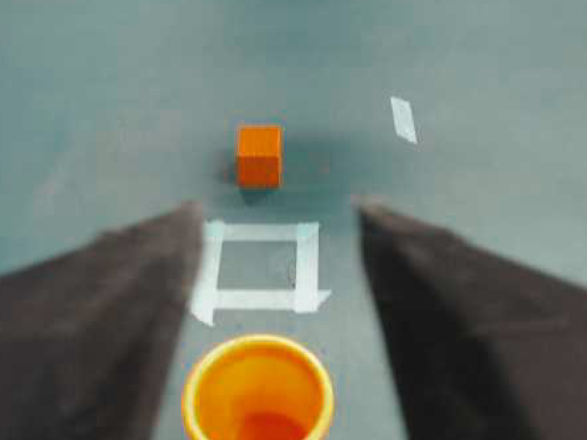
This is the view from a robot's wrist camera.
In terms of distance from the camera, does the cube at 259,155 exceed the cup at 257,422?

yep

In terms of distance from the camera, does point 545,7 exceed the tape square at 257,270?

yep

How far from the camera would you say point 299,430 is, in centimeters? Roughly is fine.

38 cm.

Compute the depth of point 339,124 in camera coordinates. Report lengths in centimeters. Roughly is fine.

53 cm, roughly.

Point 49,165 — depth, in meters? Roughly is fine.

That's 0.50 m.

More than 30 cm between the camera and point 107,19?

yep

